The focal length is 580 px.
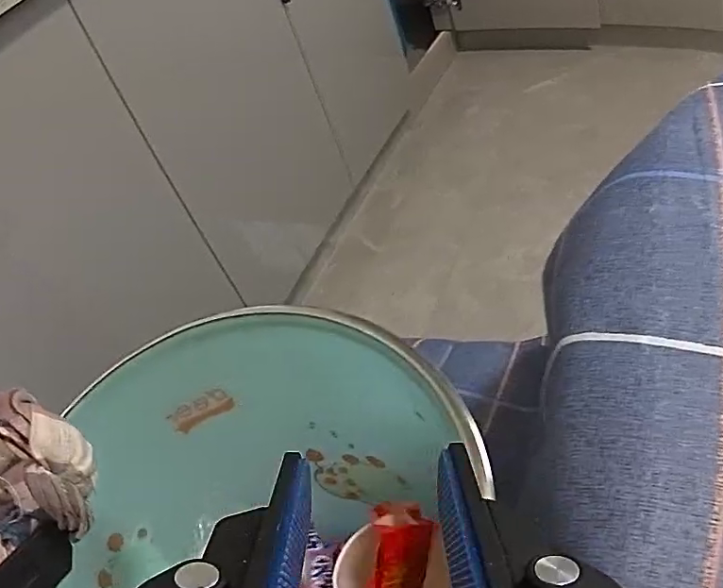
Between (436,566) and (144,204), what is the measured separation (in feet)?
2.034

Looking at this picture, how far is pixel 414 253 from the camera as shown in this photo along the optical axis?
1.157 metres

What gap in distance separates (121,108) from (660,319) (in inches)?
26.70

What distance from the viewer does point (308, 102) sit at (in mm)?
1030

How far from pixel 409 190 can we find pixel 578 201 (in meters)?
0.377

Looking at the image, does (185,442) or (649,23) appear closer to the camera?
(185,442)

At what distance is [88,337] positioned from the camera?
0.666 meters

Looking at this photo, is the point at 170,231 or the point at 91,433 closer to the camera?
the point at 91,433

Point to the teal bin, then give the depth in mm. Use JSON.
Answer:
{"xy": [223, 419], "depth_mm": 309}

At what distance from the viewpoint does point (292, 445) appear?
0.332 metres

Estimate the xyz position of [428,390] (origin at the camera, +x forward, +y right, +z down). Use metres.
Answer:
(0.212, 0.024, 0.035)

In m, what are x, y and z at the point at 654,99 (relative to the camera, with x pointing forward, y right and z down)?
(1.318, 0.755, -0.511)

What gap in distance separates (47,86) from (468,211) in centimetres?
86.2

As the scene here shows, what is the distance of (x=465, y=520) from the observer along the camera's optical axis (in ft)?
0.300

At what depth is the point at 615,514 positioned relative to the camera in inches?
5.48

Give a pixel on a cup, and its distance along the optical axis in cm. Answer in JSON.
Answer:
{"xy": [350, 575], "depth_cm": 29.9}

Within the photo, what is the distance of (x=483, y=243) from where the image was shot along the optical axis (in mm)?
1131

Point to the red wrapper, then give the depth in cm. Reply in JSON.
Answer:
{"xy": [397, 575], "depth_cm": 25.6}

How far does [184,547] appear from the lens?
0.323m

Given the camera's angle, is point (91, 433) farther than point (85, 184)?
No
